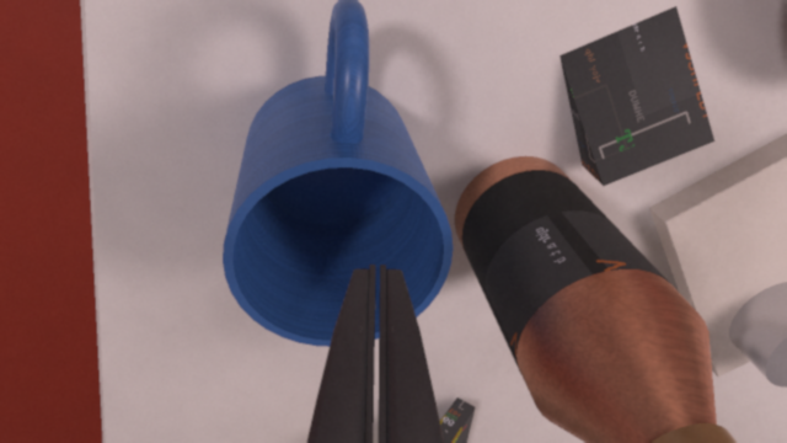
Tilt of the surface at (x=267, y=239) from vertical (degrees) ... 0°
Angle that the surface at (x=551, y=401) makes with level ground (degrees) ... 60°
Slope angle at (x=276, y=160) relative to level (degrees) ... 90°
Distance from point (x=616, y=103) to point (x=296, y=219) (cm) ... 15 centimetres
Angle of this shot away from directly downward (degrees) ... 32°
